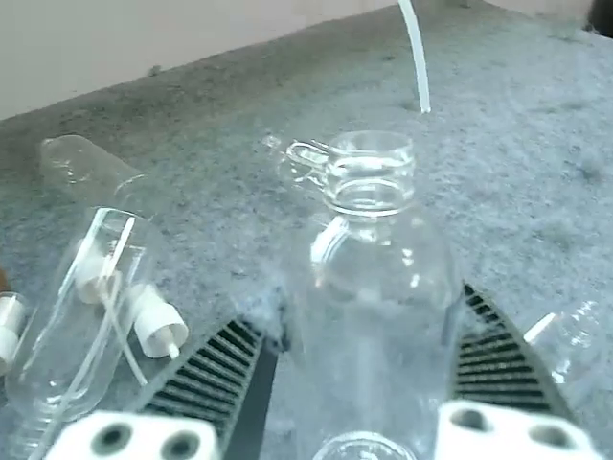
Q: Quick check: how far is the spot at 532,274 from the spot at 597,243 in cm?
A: 5.5 cm.
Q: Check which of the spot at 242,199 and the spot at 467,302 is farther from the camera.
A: The spot at 242,199.
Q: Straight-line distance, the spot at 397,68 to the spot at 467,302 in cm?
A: 40.0 cm.
